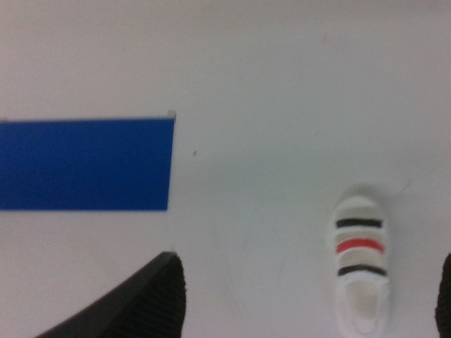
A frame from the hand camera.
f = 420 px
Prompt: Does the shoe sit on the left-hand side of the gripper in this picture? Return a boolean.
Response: False

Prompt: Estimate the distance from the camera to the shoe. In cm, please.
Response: Approx. 37.2 centimetres

